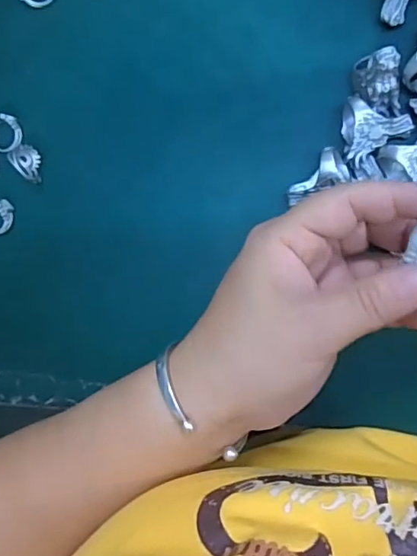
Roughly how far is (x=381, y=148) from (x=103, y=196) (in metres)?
0.161

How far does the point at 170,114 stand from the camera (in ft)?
1.017

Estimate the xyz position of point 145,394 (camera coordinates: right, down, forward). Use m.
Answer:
(-0.026, 0.049, 0.225)

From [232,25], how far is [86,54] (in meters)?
0.089

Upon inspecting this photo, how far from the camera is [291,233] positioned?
21.6 cm

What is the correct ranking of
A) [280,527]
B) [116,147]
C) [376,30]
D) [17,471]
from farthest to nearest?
[116,147]
[376,30]
[17,471]
[280,527]

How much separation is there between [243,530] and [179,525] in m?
0.025

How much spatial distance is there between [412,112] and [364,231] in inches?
3.41

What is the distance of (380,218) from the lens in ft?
0.695

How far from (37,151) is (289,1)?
0.556ft

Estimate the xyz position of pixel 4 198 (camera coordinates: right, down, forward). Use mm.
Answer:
(-122, -48, 329)

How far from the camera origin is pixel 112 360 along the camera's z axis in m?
0.324

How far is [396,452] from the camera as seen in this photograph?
0.276 meters

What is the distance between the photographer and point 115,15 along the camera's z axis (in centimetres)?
31.4

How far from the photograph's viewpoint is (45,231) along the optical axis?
329mm

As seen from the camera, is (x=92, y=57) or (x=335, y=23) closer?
(x=335, y=23)

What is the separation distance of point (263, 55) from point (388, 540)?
0.249 m

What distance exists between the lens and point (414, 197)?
0.205 metres

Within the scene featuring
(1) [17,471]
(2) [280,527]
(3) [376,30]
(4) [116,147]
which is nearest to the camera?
(2) [280,527]

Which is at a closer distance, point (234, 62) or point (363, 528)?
point (363, 528)

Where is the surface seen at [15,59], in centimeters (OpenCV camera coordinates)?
(-11.6, -13.3, 32.8)

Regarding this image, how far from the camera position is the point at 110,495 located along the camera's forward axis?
0.760 ft

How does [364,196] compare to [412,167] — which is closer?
[364,196]
